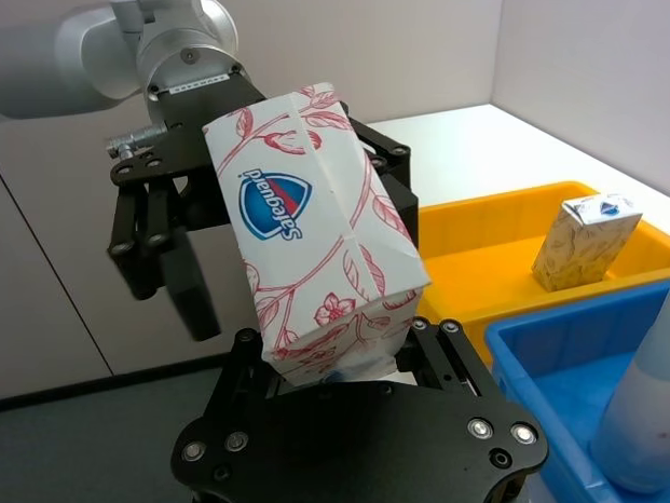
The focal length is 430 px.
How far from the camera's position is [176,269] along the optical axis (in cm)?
12.5

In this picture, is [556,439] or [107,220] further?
[107,220]

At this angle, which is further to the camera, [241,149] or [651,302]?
[651,302]

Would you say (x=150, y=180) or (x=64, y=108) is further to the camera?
(x=64, y=108)

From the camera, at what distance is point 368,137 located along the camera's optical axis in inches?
6.57

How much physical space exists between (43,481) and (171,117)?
1302 millimetres

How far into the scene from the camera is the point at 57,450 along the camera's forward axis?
1.156m

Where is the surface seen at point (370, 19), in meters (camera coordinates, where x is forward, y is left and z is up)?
(0.809, -0.069, 0.448)

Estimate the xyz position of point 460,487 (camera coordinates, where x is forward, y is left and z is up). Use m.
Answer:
(0.101, -0.030, -0.057)

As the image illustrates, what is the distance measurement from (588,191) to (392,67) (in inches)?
20.88

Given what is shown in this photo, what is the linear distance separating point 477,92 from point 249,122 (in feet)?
3.038

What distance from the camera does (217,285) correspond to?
3.746 ft

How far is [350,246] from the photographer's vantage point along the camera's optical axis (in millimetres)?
113

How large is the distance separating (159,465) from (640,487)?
1107mm

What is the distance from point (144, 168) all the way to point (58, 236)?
3.285ft

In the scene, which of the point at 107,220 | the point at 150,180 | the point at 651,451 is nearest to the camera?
the point at 150,180

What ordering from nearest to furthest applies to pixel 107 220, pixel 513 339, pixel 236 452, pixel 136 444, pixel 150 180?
pixel 236 452 → pixel 150 180 → pixel 513 339 → pixel 107 220 → pixel 136 444

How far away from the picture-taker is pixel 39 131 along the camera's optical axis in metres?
0.839

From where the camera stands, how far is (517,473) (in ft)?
0.342

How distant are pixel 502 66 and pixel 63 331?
1.268 metres

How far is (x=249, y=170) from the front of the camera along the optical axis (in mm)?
127

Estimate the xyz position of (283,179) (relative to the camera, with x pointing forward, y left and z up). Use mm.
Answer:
(123, 15, 21)

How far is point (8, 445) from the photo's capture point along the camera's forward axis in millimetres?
1196
